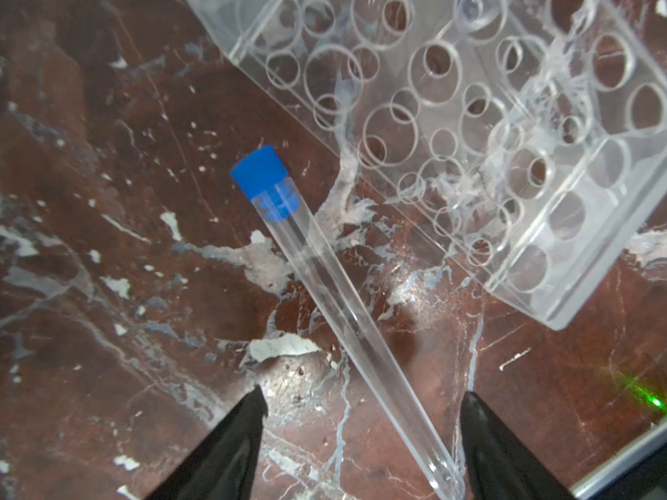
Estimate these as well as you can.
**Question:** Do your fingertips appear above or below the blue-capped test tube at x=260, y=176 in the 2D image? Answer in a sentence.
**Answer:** In the 2D image, the fingertips are below the blue-capped test tube at x=260, y=176.

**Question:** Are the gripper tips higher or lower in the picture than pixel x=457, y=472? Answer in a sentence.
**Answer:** In the picture, the gripper tips appear higher than pixel x=457, y=472.

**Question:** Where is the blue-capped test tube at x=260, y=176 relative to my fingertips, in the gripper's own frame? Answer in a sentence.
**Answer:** Move 31 millimetres left, 67 millimetres up and 31 millimetres forward.

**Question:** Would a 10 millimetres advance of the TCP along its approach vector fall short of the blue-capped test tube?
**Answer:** Yes

